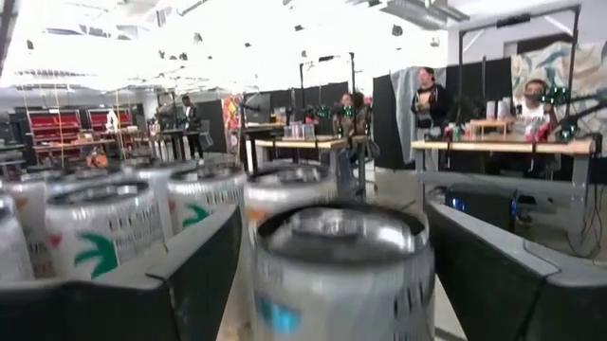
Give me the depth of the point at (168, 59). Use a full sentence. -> Seen from the camera, the point at (168, 59) lies at a depth of 458.2 cm.
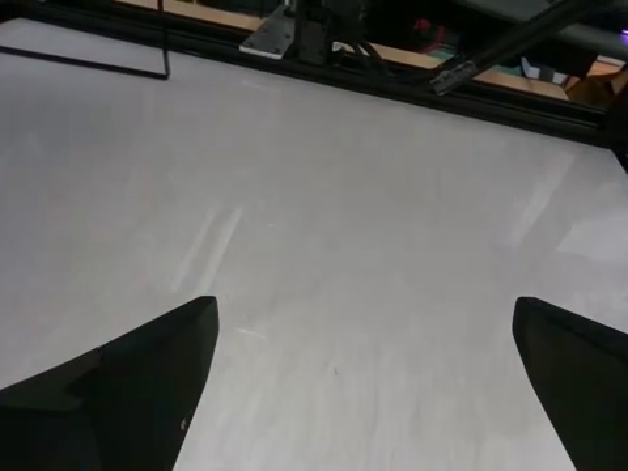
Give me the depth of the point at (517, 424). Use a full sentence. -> Seen from the camera, the point at (517, 424) lies at a depth of 22.8 cm.
